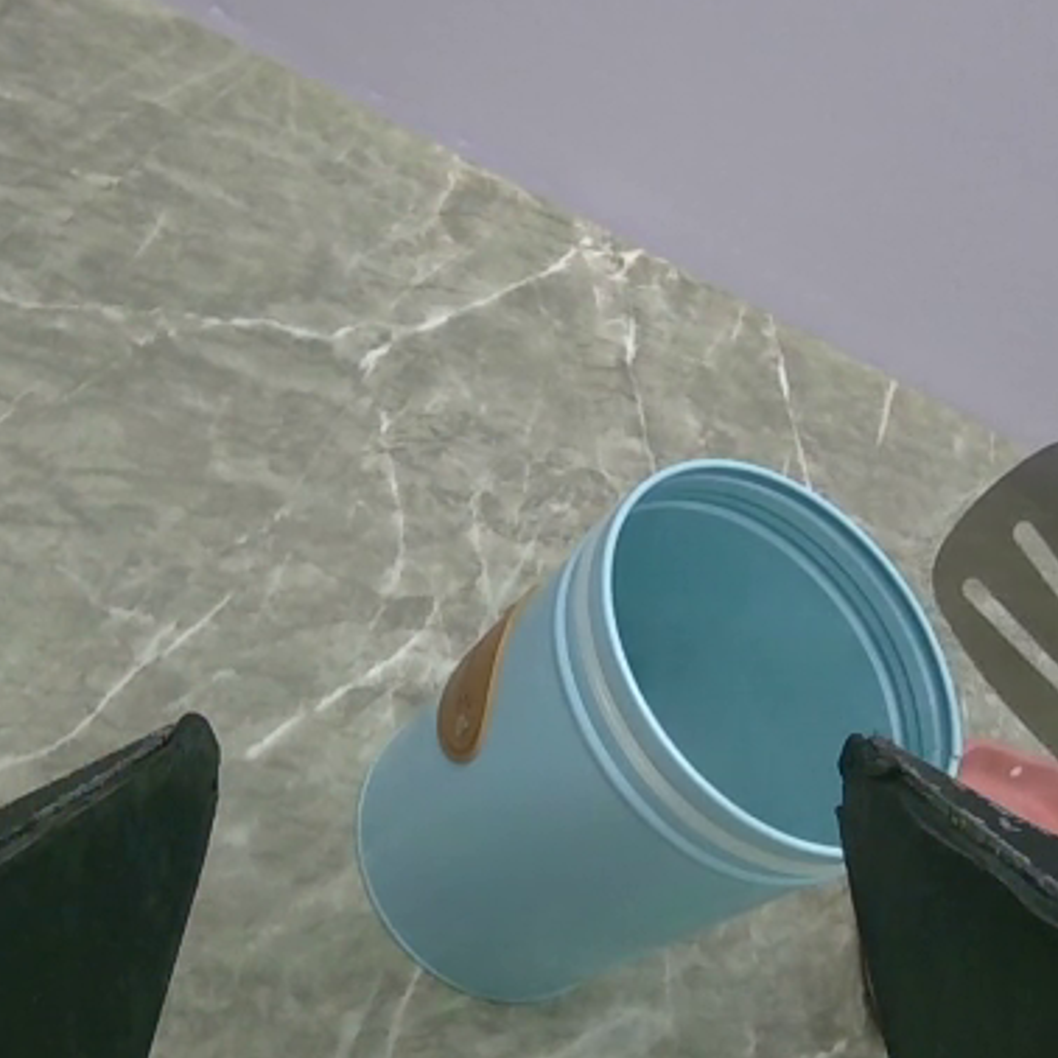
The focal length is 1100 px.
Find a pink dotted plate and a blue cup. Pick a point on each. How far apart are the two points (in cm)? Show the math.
Pink dotted plate: at (1028, 785), depth ≈ 50.7 cm
Blue cup: at (617, 776), depth ≈ 24.1 cm
Offset in the image plane ≈ 20.8 cm
Depth offset = 50.7 − 24.1 = 26.6 cm
Distance = √(offset in the image plane² + depth offset²) = √(20.8² + 26.6²) = 33.8 cm
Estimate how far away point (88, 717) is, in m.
0.326
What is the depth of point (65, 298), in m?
0.389
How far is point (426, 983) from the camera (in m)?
0.340
